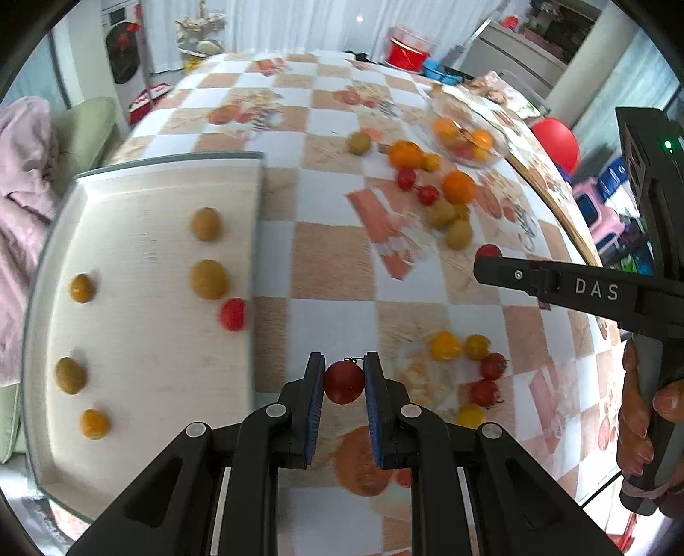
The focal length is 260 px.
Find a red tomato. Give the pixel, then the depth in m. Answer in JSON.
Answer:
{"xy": [233, 314], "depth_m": 0.152}

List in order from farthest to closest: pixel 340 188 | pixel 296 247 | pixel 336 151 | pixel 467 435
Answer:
1. pixel 336 151
2. pixel 340 188
3. pixel 296 247
4. pixel 467 435

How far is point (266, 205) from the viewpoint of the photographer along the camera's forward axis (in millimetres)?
209

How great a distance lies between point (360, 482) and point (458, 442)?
11.3cm

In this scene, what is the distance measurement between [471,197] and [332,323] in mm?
192

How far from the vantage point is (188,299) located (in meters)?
0.161

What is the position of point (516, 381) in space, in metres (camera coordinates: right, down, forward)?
(0.154, 0.080, 0.190)

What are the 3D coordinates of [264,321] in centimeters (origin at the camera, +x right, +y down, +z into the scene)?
(-5.4, 2.0, 17.3)

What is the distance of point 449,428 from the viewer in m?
0.073

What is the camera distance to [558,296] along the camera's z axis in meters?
0.080

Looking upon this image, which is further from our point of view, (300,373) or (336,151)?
(336,151)

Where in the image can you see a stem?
(351,359)

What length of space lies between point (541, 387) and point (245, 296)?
0.276m

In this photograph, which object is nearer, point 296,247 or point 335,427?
point 335,427

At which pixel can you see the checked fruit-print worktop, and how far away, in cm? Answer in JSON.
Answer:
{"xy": [334, 261], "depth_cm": 20.0}

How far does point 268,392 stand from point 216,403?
3.6 centimetres

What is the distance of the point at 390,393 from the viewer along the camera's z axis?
0.298 feet

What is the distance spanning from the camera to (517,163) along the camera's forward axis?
0.320m

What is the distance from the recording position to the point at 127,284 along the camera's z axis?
15.1 cm

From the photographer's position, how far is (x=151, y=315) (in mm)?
149
